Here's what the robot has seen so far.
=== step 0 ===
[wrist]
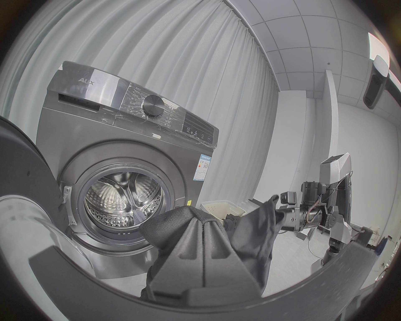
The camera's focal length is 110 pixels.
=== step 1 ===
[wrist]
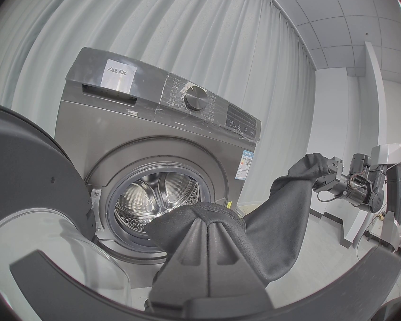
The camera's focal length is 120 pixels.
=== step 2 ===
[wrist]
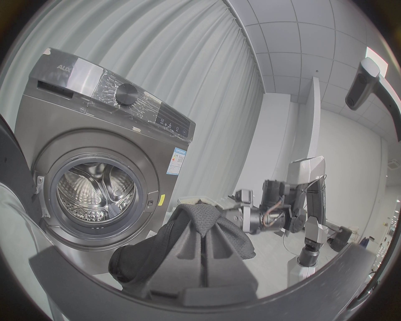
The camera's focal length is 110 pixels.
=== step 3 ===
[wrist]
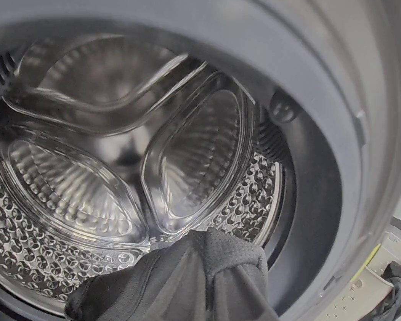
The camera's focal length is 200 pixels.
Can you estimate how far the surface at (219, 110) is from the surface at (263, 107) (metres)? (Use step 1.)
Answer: 0.94 m.
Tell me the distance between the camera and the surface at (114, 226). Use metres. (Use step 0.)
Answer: 0.33 m.
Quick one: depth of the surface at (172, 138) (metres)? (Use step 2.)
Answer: 0.39 m.
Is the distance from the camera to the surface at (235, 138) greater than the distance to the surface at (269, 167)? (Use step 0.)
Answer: No.
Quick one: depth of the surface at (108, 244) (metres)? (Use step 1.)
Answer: 0.28 m.
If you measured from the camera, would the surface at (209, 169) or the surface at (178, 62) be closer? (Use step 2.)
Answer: The surface at (178, 62).
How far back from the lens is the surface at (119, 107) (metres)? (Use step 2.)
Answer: 0.22 m.
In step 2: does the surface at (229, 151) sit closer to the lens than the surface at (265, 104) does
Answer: Yes.
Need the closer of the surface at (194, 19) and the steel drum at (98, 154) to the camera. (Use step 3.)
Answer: The surface at (194, 19).
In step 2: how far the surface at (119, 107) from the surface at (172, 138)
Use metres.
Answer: 0.21 m.
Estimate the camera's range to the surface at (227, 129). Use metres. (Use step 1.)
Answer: 0.35 m.
